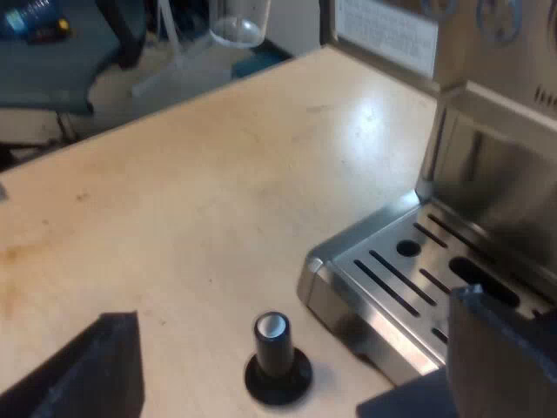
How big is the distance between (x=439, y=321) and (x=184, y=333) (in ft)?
0.657

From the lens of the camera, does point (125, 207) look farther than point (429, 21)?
Yes

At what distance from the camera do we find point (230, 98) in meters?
0.697

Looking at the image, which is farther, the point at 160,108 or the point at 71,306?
the point at 160,108

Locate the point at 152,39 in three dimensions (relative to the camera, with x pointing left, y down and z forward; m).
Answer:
(0.644, -0.866, 2.586)

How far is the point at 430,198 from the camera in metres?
0.446

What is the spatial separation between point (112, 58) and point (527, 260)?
122.7 cm

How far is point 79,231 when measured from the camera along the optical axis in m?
0.528

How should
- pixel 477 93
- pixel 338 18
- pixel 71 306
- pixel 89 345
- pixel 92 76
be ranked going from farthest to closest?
pixel 92 76, pixel 71 306, pixel 338 18, pixel 477 93, pixel 89 345

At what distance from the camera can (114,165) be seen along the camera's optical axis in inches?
23.79

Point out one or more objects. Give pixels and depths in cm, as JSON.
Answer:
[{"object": "black-knobbed tamper", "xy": [277, 353], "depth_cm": 35.0}]

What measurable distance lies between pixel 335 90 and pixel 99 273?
0.385m

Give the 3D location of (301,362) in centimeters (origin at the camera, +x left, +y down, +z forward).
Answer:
(-1.1, 10.6, 39.3)

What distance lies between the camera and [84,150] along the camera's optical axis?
2.065 feet

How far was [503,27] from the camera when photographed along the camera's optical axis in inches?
7.83

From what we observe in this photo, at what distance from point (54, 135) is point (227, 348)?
69.56 inches

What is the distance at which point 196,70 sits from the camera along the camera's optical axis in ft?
7.839

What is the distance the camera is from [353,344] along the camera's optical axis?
393 mm
